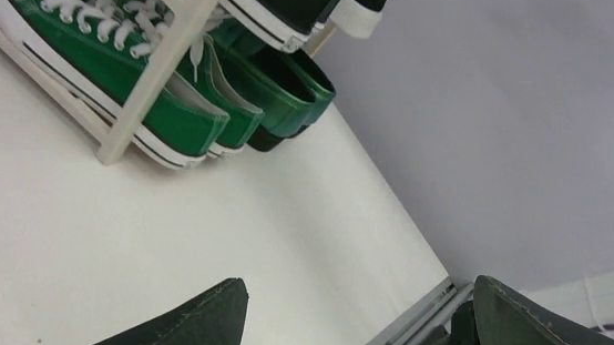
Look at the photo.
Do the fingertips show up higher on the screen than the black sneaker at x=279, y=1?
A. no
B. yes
A
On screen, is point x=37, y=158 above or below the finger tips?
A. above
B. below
A
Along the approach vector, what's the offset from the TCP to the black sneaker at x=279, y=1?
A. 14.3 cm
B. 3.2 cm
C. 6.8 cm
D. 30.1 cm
D
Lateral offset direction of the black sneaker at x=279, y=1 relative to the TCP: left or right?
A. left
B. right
A
